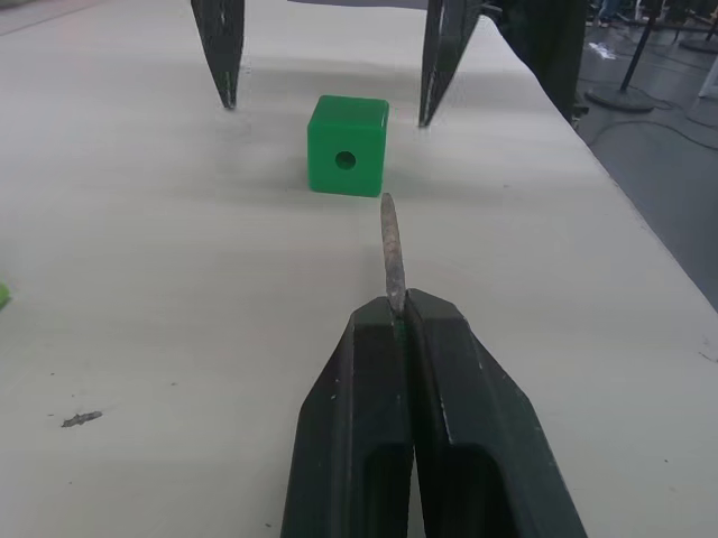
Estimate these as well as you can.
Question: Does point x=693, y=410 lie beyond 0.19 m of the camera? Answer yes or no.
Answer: no

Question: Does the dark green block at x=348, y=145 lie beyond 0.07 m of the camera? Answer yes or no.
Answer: yes

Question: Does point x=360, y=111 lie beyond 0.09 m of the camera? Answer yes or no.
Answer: yes

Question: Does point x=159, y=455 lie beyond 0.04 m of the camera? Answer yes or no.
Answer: yes

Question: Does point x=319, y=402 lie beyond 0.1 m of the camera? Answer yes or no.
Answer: no

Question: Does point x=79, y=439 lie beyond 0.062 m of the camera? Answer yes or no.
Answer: yes

